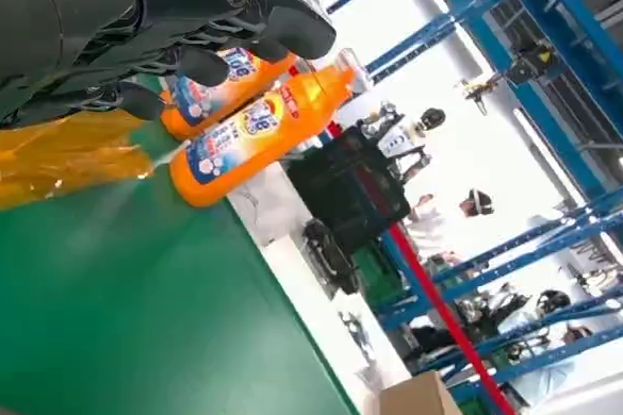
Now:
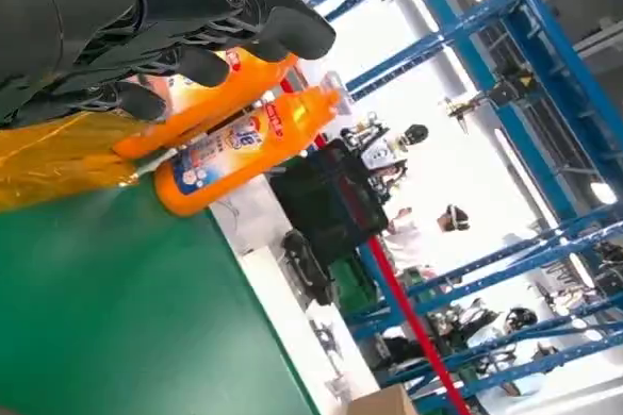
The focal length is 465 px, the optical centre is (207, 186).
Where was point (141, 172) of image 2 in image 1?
[156, 164]
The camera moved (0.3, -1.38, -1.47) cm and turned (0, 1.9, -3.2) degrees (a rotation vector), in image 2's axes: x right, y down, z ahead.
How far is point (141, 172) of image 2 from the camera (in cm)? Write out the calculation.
Same point in image 1: (156, 164)
Lens distortion: small
Corrected for the turn = (156, 164) rotated by (0, -1.9, 3.2) degrees = (142, 161)
Shift in y = 161 - 172 = -11 px
Pixels from centre = 161 - 186 = -25 px
Depth = (focal length × move down - pixels from centre × move ahead) / shift = (465 × (-1.38) - (-25) × (-1.47)) / (-11) = (-641.7 - 36.75) / (-11) = -678.45 / (-11) = 61.7 cm
